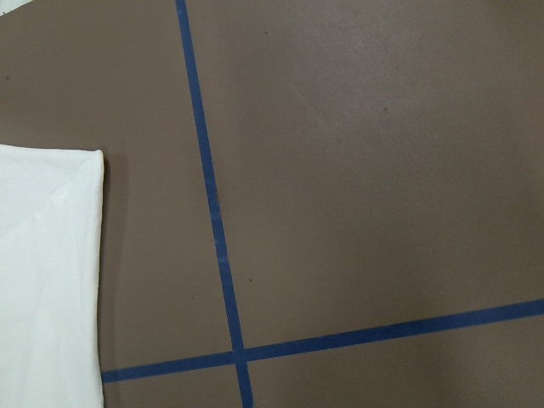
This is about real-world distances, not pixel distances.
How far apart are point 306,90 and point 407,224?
0.138 metres

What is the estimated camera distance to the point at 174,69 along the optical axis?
0.370 meters

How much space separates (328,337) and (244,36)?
0.879 feet

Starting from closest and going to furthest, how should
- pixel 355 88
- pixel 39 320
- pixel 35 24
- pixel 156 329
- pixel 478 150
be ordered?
pixel 478 150 → pixel 355 88 → pixel 156 329 → pixel 39 320 → pixel 35 24

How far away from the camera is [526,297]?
0.268 m

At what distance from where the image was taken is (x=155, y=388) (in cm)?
33.4

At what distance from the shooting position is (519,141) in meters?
0.281

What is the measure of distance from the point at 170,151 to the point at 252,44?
0.121 metres

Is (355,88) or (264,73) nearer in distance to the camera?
(355,88)

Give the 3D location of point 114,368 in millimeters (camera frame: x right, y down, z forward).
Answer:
(-140, 147, 347)

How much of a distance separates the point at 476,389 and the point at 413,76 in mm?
233

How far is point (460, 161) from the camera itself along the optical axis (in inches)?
11.45

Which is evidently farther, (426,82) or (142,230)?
(142,230)

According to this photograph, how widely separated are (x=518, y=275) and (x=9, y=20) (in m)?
0.558

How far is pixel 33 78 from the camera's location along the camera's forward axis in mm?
418

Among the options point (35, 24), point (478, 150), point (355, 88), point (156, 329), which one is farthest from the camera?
point (35, 24)

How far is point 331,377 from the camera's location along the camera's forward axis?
29.7 centimetres

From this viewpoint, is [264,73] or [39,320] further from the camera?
[39,320]

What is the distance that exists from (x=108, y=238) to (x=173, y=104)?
139 mm

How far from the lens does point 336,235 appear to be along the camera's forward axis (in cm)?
30.9

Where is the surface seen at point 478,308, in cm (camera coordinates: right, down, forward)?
(14.4, 7.4, 27.6)

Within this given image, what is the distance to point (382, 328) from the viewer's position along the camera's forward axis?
0.291m

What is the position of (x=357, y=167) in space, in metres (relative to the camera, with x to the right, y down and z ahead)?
(0.067, -0.028, 0.311)
